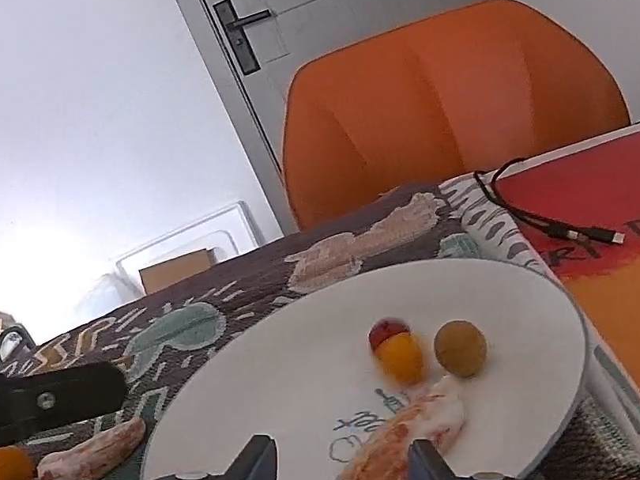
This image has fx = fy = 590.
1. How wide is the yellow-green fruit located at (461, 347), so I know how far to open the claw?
Something like 0.028 meters.
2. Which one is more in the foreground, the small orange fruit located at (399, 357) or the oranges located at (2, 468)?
The small orange fruit is closer.
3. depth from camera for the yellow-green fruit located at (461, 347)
About 0.267 meters from the camera.
